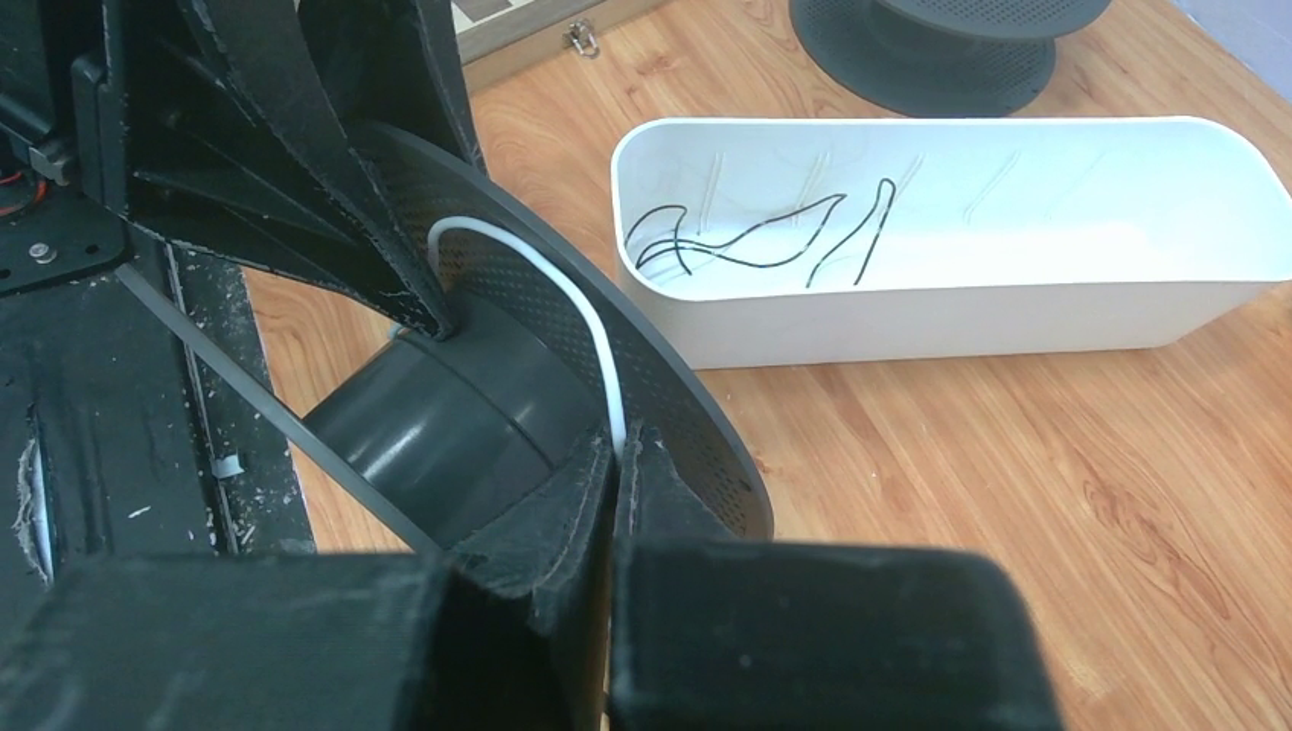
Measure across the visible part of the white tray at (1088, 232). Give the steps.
True size ~ 12.0 cm
Opposite edges: (951, 121), (952, 356)
Apparent size = sqrt((952 - 951)**2 + (356 - 121)**2) = 235 px
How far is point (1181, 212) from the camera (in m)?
0.369
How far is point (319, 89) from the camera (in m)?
0.127
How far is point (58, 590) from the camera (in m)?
0.034
